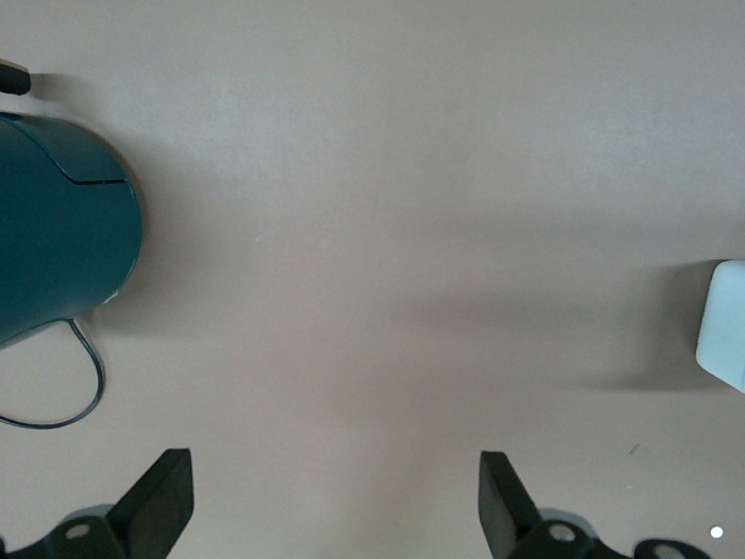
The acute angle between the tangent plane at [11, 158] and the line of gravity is 3 deg.
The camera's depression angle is 78 deg.
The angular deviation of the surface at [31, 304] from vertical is 0 deg.
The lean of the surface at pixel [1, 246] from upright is 0 deg.
